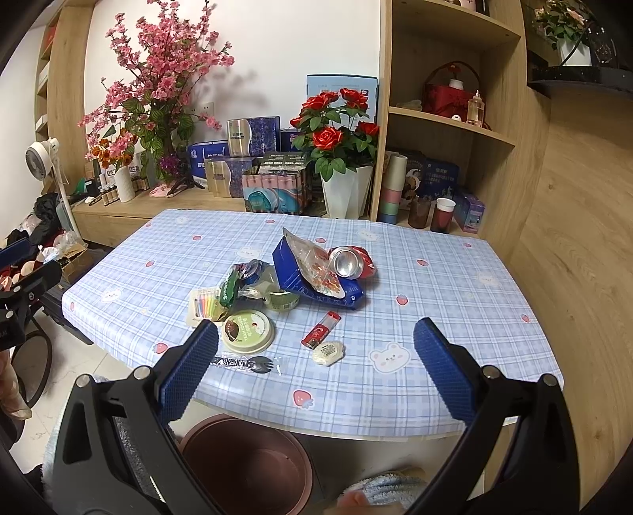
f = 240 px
The range from the camera to the spot at pixel (240, 57) is 79.7 cm.
The range from the camera to the spot at pixel (171, 331) is 37.2 cm.
The range from the camera to the spot at pixel (480, 422) is 4.4 cm.
The depth of the spot at pixel (311, 376) is 32.6 cm.
Given the spot at pixel (420, 159) and the spot at pixel (296, 120), the farther one from the lens is the spot at pixel (420, 159).
The z-distance from the camera to the spot at pixel (272, 191) is 75.3 cm.
